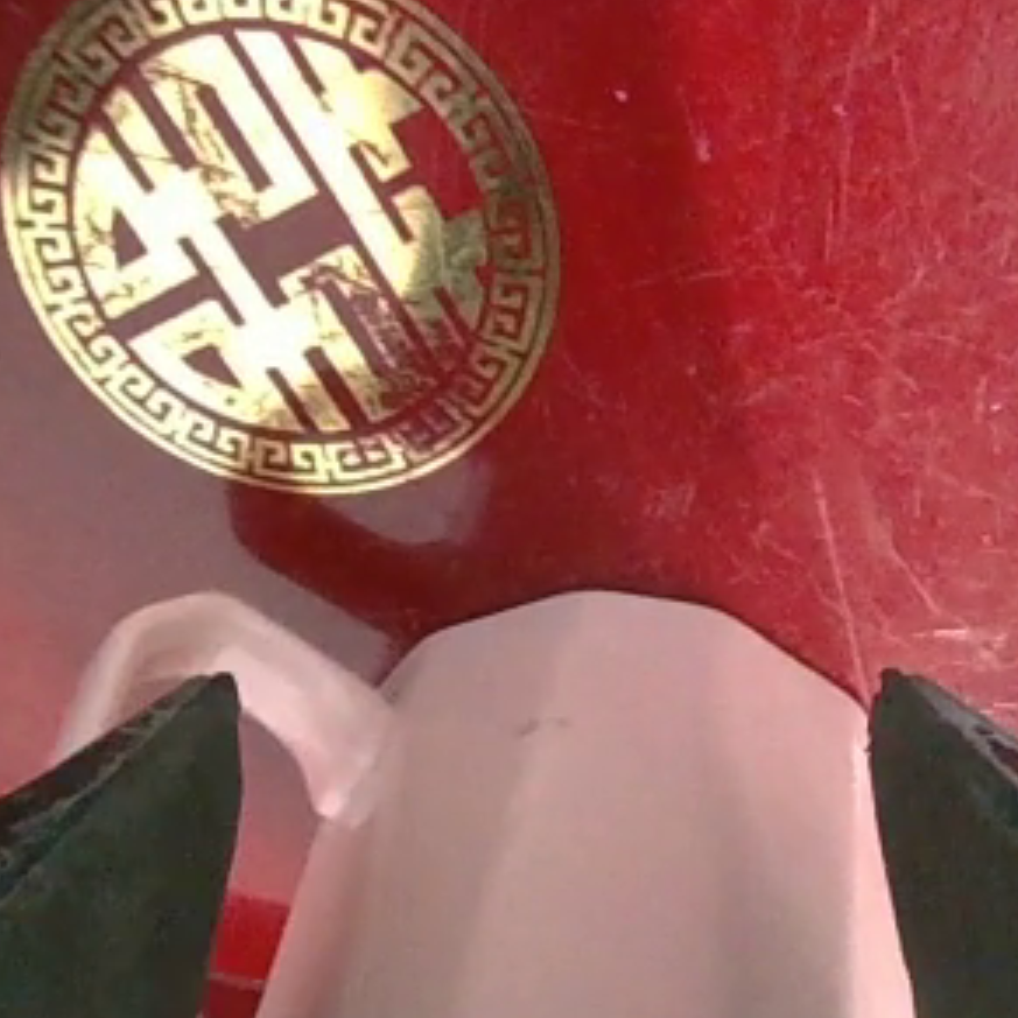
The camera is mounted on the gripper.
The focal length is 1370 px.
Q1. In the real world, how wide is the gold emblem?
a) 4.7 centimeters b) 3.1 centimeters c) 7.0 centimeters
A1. c

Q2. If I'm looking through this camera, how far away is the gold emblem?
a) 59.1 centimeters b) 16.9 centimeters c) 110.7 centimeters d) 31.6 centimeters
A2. b

